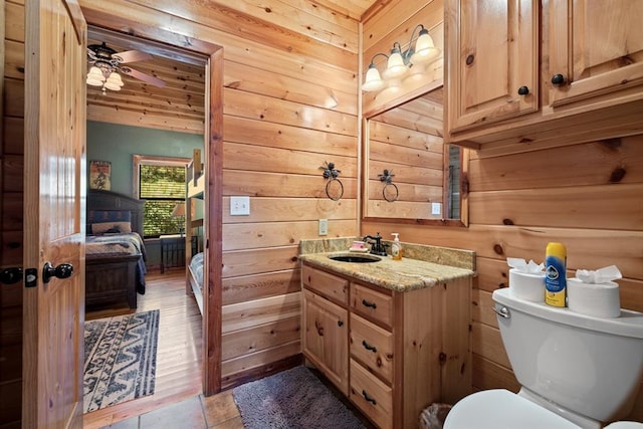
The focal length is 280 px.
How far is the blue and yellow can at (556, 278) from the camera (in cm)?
98.8
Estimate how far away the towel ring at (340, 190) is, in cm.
219.7
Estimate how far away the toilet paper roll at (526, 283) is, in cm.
104.6
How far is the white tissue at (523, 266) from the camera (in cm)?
110.4
